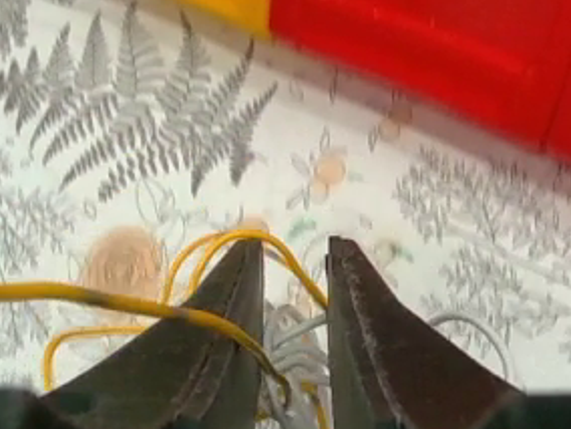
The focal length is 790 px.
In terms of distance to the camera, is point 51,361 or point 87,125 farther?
point 87,125

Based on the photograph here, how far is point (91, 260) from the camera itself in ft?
1.13

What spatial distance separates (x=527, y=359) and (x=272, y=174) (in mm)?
126

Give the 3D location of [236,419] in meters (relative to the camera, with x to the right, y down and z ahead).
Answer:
(-0.005, 0.022, 0.086)

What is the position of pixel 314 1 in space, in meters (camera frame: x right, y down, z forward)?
(0.011, -0.084, 0.305)

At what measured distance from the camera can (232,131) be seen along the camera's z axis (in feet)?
1.14

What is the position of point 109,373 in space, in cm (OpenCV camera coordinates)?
(-1.9, 1.7, 8.6)

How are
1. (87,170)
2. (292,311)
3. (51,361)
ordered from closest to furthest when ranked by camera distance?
(292,311) → (51,361) → (87,170)

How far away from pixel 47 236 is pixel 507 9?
0.22 metres

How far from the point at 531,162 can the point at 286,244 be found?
10.2 centimetres

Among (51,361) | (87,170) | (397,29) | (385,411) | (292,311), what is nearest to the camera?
(385,411)

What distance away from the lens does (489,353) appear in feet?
0.93

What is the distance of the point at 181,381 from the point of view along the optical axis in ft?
0.27

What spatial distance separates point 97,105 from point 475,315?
0.656 feet

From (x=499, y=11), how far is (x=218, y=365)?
277 mm

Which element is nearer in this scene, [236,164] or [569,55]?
[569,55]

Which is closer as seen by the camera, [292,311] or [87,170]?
[292,311]

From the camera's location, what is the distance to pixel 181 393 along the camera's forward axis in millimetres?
79

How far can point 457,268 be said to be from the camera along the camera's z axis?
0.975ft

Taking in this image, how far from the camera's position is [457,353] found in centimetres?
9.2

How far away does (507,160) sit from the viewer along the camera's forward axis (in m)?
0.30

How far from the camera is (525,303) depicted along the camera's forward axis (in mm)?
286

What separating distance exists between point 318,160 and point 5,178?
0.15 m
